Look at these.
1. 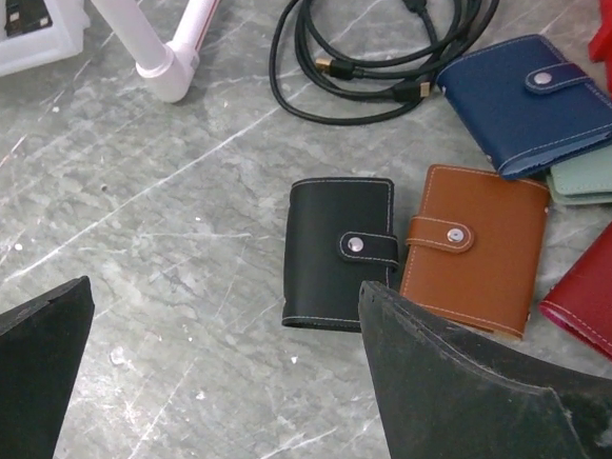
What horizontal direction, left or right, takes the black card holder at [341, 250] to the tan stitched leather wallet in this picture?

right

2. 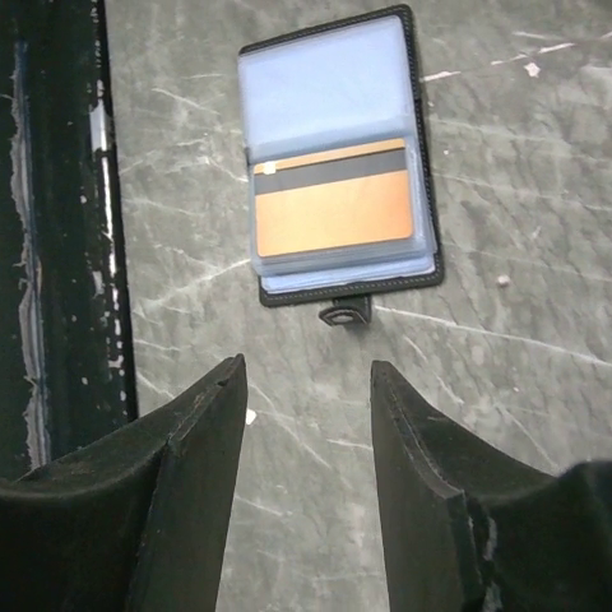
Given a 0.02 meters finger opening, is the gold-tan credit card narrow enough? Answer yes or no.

no

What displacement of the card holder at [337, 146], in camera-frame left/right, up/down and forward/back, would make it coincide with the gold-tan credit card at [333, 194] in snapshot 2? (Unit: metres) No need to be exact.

left by 0.00 meters, down by 0.03 meters, back by 0.00 meters

